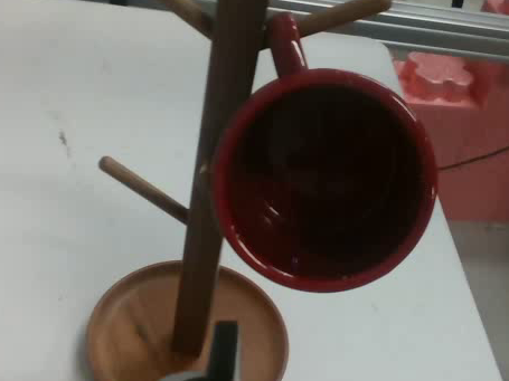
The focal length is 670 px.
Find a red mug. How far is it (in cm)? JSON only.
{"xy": [323, 175], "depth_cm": 37.5}
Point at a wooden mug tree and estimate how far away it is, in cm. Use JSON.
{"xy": [236, 30], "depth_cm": 30.4}
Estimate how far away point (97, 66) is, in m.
0.76
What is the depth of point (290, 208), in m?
0.38
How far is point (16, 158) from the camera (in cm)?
63.2
